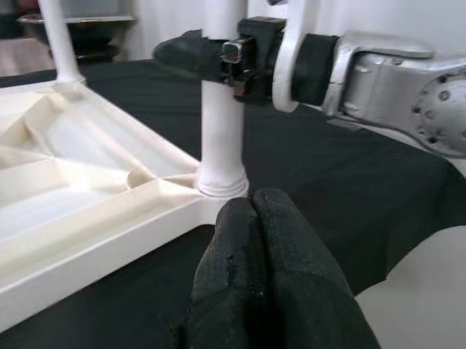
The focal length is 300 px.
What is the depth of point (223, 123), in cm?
22.6
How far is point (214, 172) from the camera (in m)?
0.250
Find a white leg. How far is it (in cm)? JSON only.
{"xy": [63, 65], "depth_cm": 56.4}
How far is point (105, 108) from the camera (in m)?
0.482
